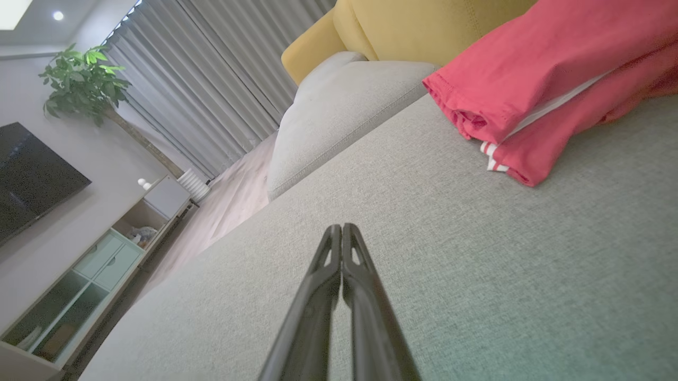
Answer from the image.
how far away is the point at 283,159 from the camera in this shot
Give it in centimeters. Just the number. 72
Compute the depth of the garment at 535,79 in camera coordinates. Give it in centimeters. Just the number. 16
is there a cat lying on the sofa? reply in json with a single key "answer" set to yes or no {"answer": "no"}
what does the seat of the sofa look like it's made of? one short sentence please it looks like it's covered in a woven grey fabric.
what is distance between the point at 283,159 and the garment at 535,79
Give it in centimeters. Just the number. 63
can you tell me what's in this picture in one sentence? it's a tilted view of a living room from a gripper over a grey sofa, with some red clothing on it, a yellow backrest, and a plant, curtains, a tv and a low cabinet in the background.
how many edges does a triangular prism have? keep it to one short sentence a triangular prism has nine edges.
